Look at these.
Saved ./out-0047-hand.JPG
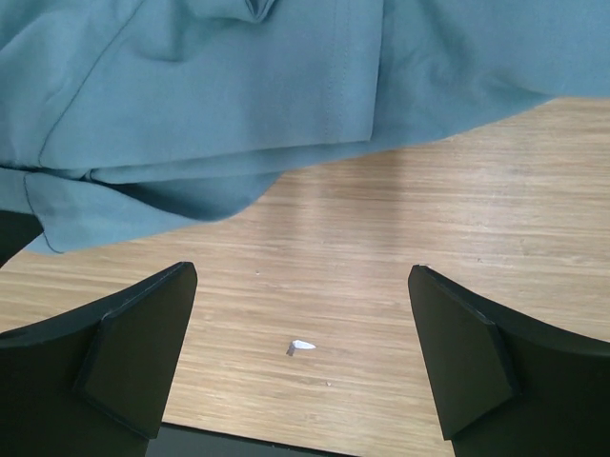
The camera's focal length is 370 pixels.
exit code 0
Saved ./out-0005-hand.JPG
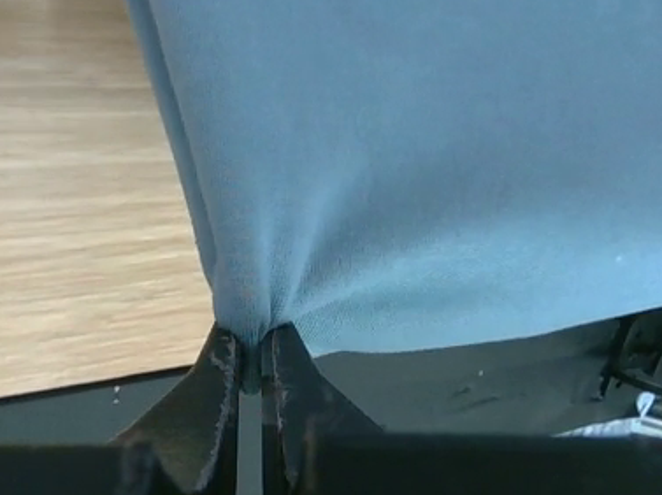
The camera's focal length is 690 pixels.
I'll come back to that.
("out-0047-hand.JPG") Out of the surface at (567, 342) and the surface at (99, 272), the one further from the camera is the surface at (99, 272).
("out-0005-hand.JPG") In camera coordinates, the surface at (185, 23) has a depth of 182 mm.
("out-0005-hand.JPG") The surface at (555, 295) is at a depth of 198 mm.
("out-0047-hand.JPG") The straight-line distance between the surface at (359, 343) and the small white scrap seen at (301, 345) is 42 mm.
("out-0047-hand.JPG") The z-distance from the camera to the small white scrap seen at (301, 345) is 268 mm.
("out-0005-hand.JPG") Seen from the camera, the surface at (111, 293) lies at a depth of 276 mm.
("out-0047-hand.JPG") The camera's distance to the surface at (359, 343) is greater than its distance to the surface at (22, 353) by 197 mm.
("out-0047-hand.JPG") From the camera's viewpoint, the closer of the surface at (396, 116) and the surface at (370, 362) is the surface at (396, 116).
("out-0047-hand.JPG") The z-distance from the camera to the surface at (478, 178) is 211 mm.
